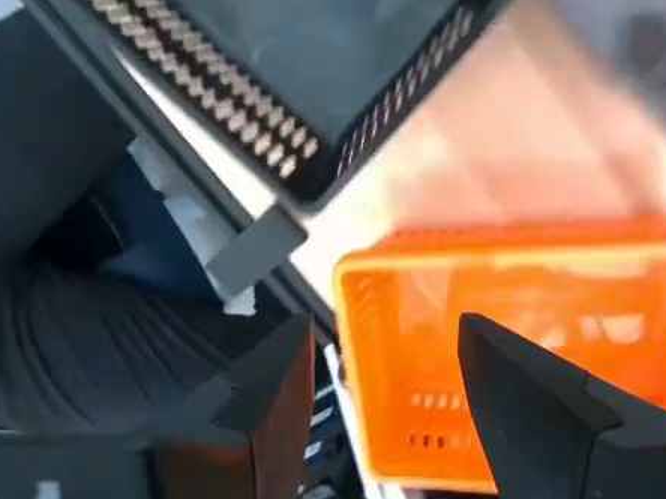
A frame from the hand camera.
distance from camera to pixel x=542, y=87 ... 20 cm
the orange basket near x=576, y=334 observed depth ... 23 cm
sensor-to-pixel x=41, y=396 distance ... 36 cm
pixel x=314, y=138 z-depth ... 23 cm
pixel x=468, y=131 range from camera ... 22 cm
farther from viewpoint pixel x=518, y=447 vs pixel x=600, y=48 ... pixel x=600, y=48
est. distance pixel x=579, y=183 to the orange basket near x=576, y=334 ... 7 cm
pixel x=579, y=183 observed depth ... 21 cm
